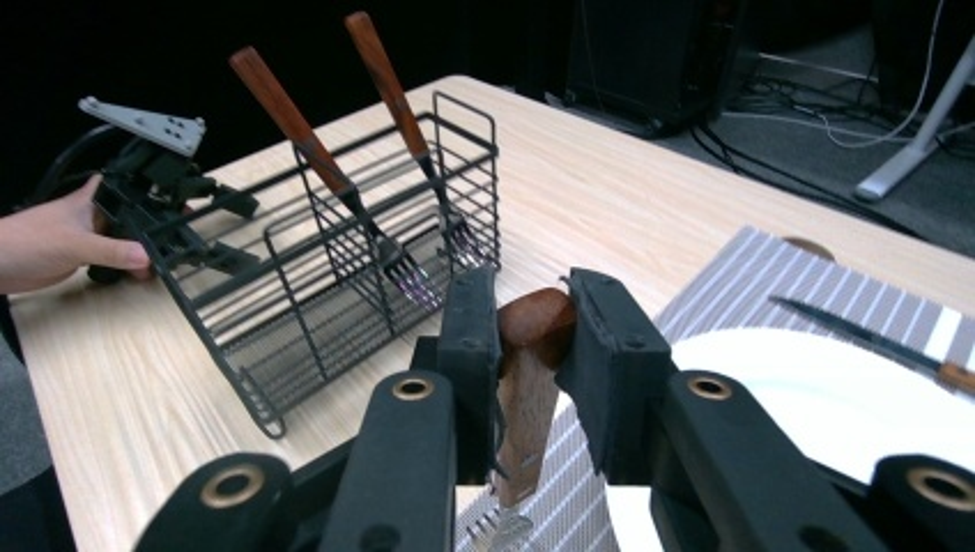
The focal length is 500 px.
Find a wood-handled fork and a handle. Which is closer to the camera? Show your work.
Wood-handled fork: at (403, 272), depth ≈ 35.6 cm
Handle: at (251, 70), depth ≈ 28.7 cm
Comparison: 28.7 < 35.6
Answer: handle
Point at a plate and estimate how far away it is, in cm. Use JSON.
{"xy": [861, 410], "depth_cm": 28.6}
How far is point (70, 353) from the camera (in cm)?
38.9
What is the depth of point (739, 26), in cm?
154.8
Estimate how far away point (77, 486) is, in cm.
30.5
